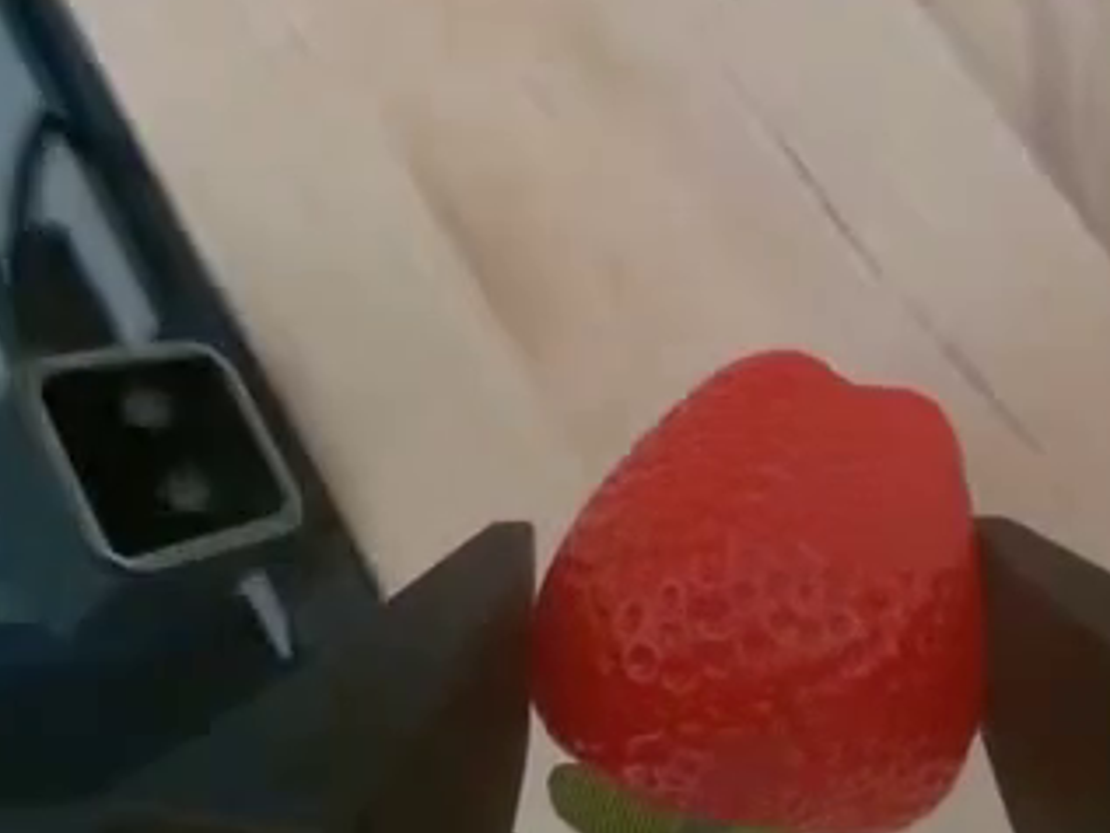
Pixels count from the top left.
Width of the red strawberry please.
a. 2 centimetres
b. 4 centimetres
b
